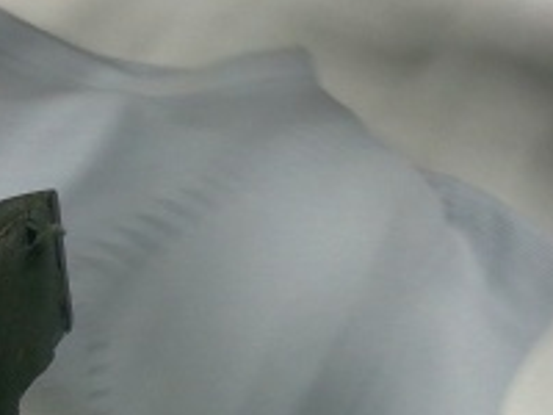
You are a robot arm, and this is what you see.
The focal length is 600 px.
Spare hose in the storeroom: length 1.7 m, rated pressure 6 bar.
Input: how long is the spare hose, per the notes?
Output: 1.7 m
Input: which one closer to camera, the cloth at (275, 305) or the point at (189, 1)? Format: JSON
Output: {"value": "cloth at (275, 305)"}
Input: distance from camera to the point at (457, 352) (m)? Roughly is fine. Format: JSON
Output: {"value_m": 0.22}
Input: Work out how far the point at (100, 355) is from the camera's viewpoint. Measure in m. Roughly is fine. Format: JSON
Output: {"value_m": 0.20}
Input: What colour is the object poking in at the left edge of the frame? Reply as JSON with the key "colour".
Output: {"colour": "dark green"}
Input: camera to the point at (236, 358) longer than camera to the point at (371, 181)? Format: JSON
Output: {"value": false}
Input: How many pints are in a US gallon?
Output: There are 8 US pints in a US gallon.
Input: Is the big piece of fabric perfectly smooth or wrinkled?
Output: It's wrinkled, with small creases and soft folds.
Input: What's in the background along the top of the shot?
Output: a blurry, pale off-white surface
